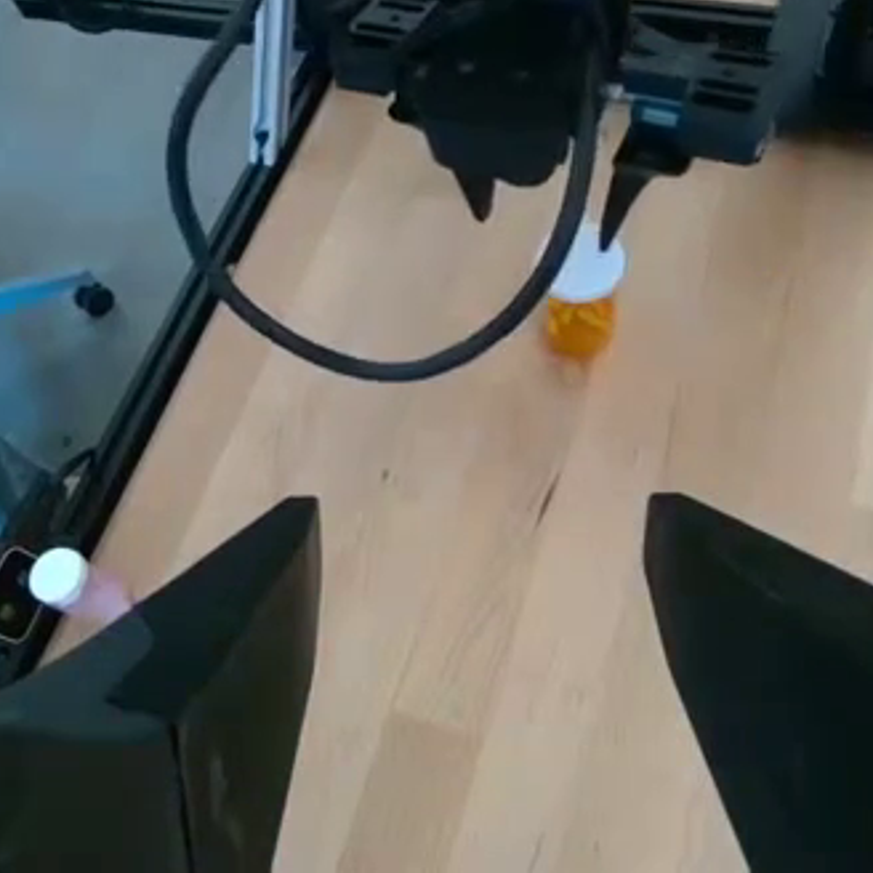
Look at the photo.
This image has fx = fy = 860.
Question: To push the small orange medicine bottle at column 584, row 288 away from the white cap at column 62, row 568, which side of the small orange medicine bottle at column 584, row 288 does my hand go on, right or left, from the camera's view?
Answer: Left

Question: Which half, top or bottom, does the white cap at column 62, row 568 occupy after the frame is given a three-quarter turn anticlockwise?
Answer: Top

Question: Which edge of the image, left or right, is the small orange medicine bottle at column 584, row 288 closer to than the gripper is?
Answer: Right

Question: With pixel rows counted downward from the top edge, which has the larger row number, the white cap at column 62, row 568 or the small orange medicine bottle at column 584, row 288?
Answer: The white cap

